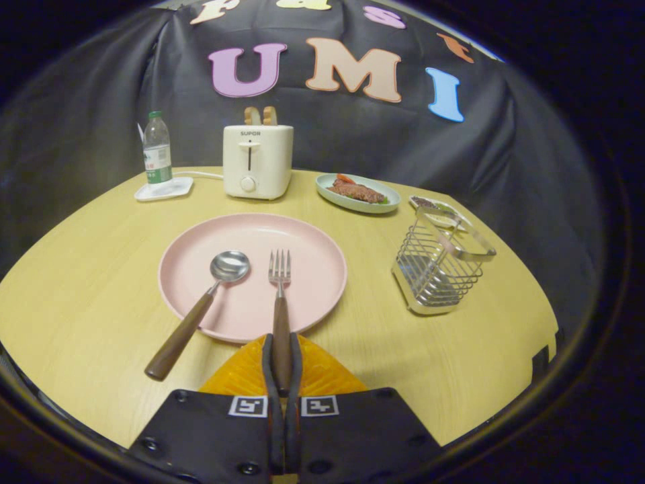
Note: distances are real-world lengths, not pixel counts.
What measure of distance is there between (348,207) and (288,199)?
0.417 feet

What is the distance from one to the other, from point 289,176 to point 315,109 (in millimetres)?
406

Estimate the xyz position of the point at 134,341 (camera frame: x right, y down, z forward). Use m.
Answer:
(-0.174, 0.110, 0.129)

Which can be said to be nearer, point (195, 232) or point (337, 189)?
point (195, 232)

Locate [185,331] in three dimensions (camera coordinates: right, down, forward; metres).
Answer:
(-0.097, 0.076, 0.124)

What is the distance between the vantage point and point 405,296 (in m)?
0.248

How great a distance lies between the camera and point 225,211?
1.218ft

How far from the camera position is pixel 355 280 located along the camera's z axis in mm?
272

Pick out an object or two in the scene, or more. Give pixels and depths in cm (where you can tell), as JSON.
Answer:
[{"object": "small white tray", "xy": [163, 189], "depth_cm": 38.8}, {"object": "tabletop", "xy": [71, 283]}]

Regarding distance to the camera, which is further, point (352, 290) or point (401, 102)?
point (401, 102)

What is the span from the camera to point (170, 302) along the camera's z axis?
163 millimetres

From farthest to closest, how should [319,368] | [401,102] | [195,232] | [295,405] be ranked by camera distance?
[401,102]
[195,232]
[319,368]
[295,405]

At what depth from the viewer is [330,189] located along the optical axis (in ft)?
1.568

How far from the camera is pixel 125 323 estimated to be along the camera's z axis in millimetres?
142

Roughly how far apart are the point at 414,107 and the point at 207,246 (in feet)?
2.858

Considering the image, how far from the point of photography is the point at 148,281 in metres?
0.199

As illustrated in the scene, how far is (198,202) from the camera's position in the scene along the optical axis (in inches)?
15.27

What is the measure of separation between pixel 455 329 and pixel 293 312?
0.202 meters
